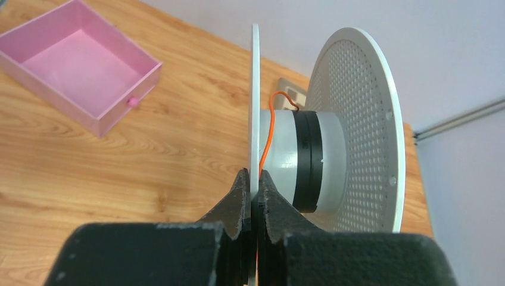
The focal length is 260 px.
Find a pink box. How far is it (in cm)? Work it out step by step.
Position in the image: (71, 58)
Opposite edges: (46, 100), (107, 22)
Span in the image = sqrt((107 - 46)^2 + (100 - 22)^2) = 99 px
Actual span: about 16.3 cm
Depth = focal length * actual span / span in the image = 260 * 16.3 / 99 = 42.8 cm
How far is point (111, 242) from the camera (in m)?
0.033
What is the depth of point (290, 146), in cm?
16.3
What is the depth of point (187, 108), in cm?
52.4
